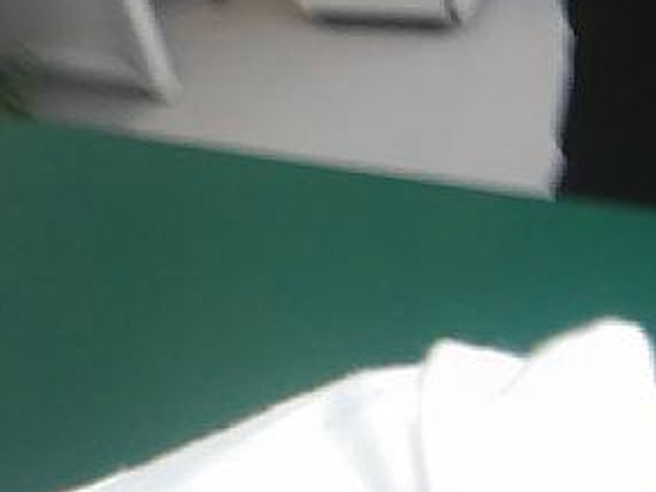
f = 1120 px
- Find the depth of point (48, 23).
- About 274.2 centimeters
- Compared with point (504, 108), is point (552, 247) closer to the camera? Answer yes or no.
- Yes
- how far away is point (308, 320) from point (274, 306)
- About 3.3 centimeters
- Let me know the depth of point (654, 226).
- About 80.6 centimeters
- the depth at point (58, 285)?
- About 91.1 centimeters
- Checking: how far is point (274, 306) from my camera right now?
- About 83.6 centimeters
